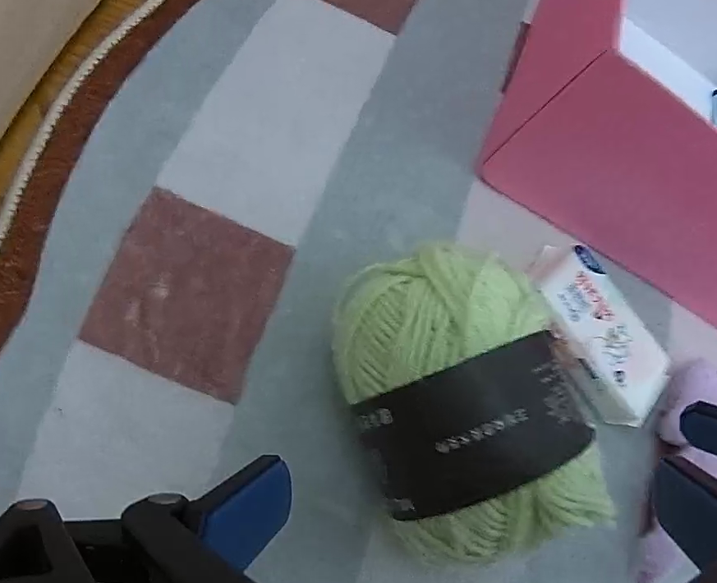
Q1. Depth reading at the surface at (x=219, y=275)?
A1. Somewhere near 9.2 inches.

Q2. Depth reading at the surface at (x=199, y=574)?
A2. Somewhere near 3.0 inches.

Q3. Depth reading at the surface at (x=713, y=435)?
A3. Somewhere near 6.7 inches.

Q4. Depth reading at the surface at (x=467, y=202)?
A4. Somewhere near 11.1 inches.

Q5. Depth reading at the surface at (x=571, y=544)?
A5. Somewhere near 9.5 inches.

